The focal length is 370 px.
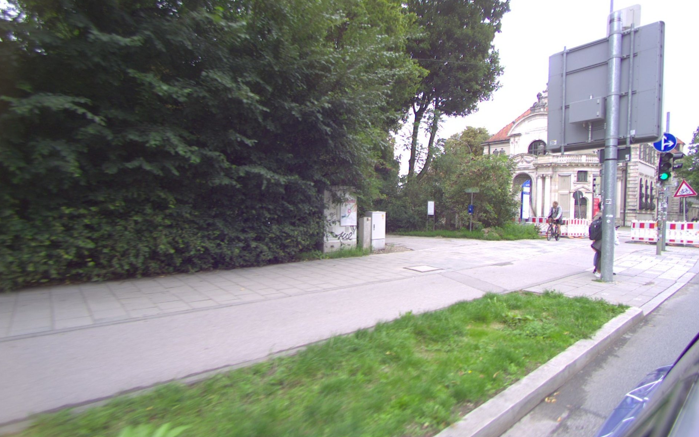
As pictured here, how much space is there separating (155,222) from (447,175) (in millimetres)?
16771

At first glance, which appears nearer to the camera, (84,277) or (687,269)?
(84,277)

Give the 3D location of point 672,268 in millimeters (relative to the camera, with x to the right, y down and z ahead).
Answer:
(8349, 1239, 9578)

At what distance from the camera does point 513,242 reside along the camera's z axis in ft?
49.6

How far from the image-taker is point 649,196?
4787cm

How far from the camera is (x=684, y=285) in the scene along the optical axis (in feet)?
24.7

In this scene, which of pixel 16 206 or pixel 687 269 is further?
pixel 687 269

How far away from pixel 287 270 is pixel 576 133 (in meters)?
7.37

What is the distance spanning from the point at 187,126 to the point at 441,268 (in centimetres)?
637

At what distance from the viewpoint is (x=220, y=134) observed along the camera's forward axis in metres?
6.77

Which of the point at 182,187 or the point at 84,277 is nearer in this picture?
the point at 84,277

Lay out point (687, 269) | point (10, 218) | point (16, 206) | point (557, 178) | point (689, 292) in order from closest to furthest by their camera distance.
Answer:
point (10, 218) < point (16, 206) < point (689, 292) < point (687, 269) < point (557, 178)

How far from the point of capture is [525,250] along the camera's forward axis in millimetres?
12300

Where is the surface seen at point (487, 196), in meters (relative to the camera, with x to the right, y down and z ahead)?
(6.76, -1.03, 18.01)

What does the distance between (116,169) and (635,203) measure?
55.1 metres

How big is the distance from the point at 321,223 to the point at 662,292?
6887 millimetres

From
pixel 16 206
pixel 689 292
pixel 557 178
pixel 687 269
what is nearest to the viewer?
pixel 16 206

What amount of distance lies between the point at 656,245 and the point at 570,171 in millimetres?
32105

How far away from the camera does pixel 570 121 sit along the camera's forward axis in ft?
28.7

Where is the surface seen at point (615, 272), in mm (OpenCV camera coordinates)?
(5684, 1117, 7897)

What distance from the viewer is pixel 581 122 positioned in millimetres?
8552

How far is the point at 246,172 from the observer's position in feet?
23.7

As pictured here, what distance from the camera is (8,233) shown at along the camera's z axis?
16.7 ft
